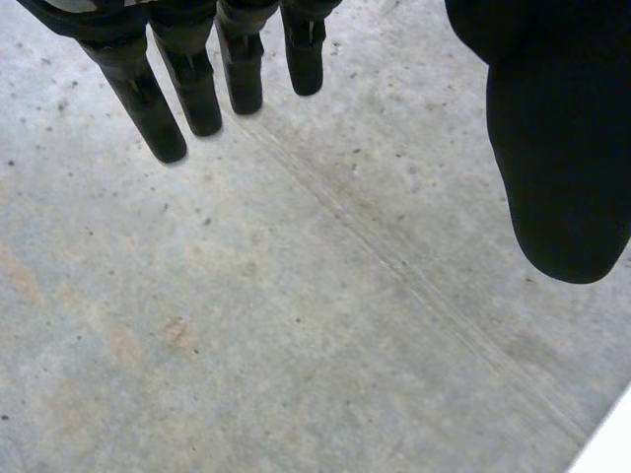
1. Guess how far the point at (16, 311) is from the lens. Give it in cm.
I'd say 46.2 centimetres.
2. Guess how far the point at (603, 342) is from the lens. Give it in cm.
It's 45.2 centimetres away.
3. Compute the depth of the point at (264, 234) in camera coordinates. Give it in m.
I'd estimate 0.492 metres.
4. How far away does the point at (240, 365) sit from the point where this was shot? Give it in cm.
It's roughly 44.5 centimetres from the lens.
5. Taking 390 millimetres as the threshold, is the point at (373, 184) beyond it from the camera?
Yes
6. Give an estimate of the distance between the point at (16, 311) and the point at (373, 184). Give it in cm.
Approximately 46.8 centimetres.
